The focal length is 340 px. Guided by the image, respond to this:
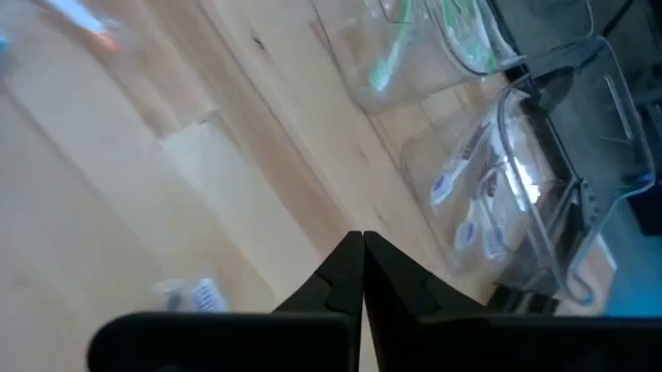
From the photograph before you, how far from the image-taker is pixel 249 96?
24.0cm

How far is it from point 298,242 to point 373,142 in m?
0.113

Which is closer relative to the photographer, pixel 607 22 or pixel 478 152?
pixel 478 152

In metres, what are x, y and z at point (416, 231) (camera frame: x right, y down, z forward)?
(0.078, 0.040, 0.305)

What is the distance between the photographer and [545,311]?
0.364 m

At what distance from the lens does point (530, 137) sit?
428mm

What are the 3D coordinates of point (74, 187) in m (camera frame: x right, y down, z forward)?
(-0.137, 0.000, 0.178)

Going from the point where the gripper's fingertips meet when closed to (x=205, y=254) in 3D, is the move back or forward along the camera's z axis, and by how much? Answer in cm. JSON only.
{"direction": "forward", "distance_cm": 9.8}

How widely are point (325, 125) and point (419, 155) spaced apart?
105mm

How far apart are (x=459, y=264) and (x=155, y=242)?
10.47 inches

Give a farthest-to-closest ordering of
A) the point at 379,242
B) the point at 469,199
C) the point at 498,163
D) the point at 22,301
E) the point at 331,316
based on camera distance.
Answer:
the point at 498,163 → the point at 469,199 → the point at 22,301 → the point at 379,242 → the point at 331,316

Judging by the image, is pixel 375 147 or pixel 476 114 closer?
pixel 375 147

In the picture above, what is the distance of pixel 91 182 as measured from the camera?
182 mm

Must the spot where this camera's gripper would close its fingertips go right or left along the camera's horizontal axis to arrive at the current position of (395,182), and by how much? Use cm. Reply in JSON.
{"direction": "right", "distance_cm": 4.8}

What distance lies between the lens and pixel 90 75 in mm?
190

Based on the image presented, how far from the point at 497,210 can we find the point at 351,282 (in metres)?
0.329

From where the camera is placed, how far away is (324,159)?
0.265m

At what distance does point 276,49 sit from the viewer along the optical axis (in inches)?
10.14

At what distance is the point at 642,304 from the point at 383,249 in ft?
12.129

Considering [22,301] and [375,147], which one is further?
[375,147]

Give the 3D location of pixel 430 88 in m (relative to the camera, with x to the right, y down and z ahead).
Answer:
(0.075, -0.075, 0.252)

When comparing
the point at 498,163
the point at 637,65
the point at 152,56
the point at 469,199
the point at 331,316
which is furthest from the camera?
the point at 637,65

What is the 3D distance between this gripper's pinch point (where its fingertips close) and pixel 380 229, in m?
0.178

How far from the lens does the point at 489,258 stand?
320 millimetres

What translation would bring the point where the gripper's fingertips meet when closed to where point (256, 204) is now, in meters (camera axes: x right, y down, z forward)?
(-0.062, -0.007, 0.121)

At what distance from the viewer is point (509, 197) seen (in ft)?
1.225
